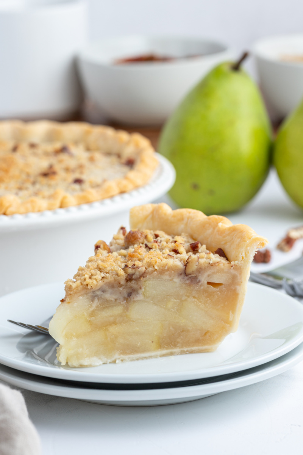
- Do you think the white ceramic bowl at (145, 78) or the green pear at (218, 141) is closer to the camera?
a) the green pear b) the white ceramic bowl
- a)
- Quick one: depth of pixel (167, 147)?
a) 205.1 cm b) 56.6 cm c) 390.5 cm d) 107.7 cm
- b)
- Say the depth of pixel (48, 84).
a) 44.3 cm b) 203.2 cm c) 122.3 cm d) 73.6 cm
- d)
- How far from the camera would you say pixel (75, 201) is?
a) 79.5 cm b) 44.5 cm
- b)
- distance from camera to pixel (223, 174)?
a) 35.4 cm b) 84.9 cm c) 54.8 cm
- c)
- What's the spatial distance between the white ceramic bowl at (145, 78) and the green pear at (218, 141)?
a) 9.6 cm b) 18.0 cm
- b)
